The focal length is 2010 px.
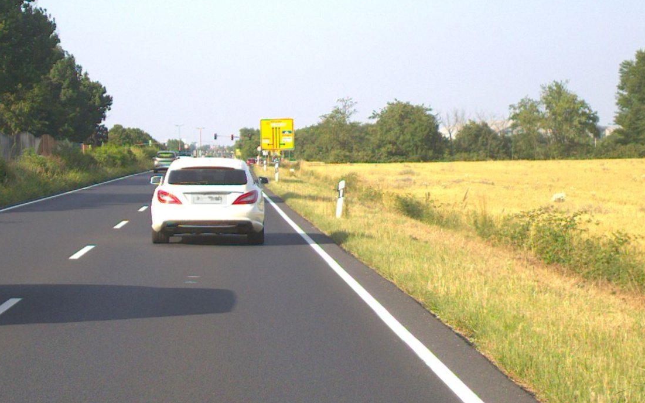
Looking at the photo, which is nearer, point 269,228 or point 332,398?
point 332,398

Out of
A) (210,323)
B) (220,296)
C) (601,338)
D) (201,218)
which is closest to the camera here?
(601,338)

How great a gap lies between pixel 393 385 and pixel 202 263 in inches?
555

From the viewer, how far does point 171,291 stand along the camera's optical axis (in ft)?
71.1

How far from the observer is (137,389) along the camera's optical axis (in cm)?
1304

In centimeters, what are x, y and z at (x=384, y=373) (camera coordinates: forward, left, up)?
(1410, -44, -120)

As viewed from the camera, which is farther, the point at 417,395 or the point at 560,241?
the point at 560,241

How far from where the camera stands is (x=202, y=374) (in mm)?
13976

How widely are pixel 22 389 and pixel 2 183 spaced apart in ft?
145

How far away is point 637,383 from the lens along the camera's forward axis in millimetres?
12968

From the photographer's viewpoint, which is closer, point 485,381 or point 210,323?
point 485,381

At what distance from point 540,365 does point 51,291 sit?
30.5 feet

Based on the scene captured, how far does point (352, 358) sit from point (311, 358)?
0.39 m

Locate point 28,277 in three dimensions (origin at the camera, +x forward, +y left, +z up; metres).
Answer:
(24.18, 3.55, -0.92)

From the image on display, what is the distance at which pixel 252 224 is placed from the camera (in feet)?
104

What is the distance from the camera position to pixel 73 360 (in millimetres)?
14891

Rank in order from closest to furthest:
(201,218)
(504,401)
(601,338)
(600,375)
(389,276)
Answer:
(504,401) < (600,375) < (601,338) < (389,276) < (201,218)

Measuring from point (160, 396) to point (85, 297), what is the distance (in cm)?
860

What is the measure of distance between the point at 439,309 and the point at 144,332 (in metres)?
3.84

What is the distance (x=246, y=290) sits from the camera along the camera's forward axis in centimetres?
2231

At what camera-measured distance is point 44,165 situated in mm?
70264

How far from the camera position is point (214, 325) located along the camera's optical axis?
692 inches

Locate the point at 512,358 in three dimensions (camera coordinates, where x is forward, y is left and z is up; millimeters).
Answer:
(14710, -1387, -1135)
